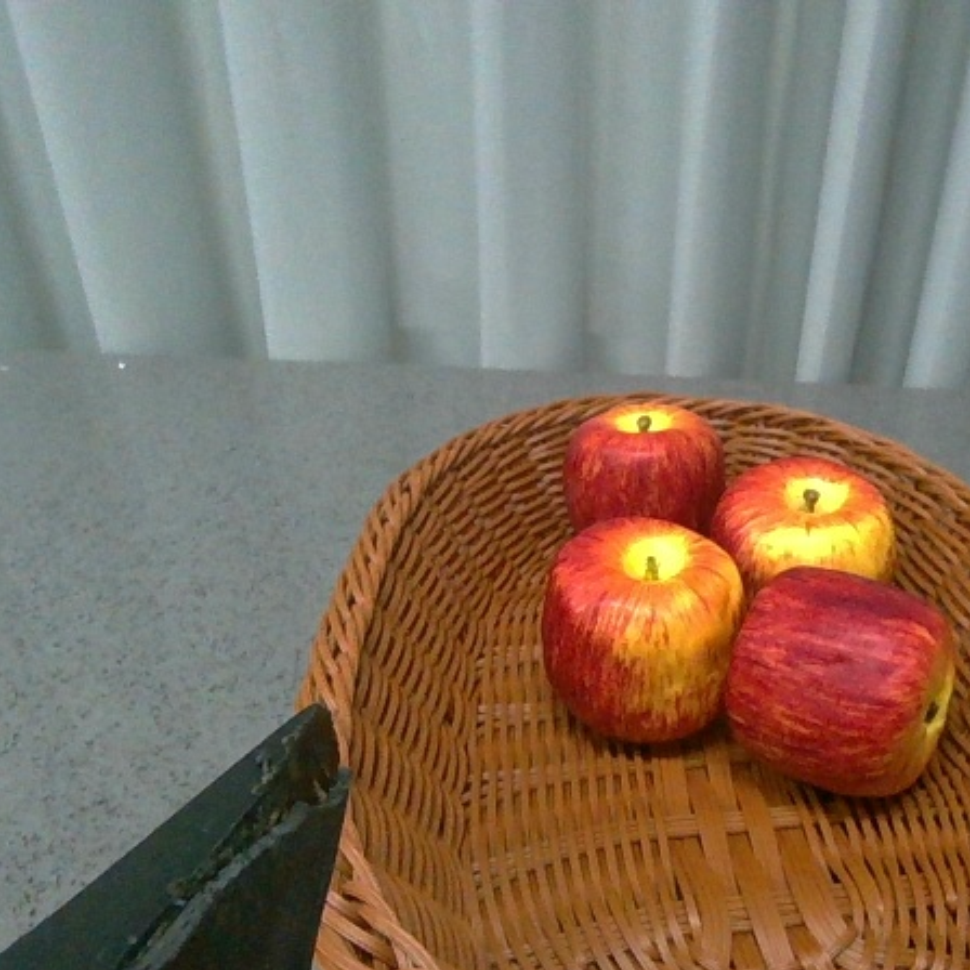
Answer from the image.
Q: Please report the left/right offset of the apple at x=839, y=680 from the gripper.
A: 2.2 in to the right, more or less.
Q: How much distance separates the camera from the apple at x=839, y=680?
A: Looks like 9.5 in.
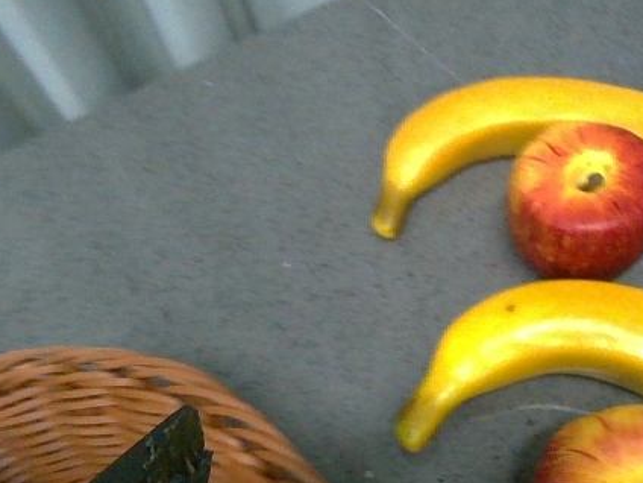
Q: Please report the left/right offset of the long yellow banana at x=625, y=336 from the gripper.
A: 3.3 in to the right, more or less.
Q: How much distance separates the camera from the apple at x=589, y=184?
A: Looks like 10.0 in.
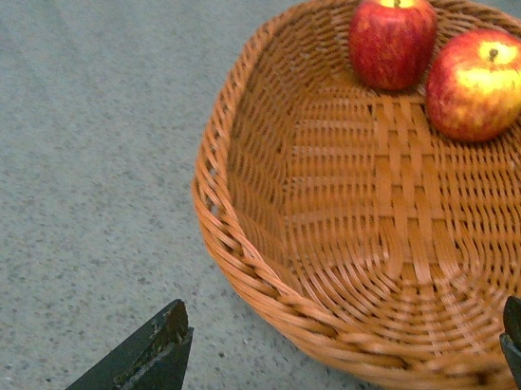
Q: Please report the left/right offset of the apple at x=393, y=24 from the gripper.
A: 2.3 in to the right, more or less.
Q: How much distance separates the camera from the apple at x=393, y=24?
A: Looks like 10.9 in.
